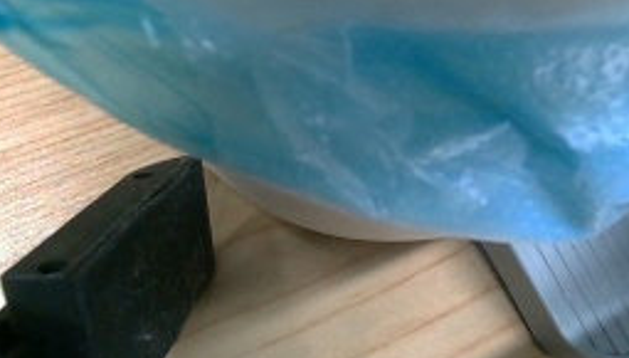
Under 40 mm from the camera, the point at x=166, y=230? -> nope
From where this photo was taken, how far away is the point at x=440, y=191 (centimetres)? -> 4.7 cm
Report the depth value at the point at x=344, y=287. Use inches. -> 4.1 in
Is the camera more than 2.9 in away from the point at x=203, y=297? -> yep
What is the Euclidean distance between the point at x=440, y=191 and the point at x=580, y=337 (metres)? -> 0.064 m
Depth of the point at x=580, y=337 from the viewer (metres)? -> 0.091 m
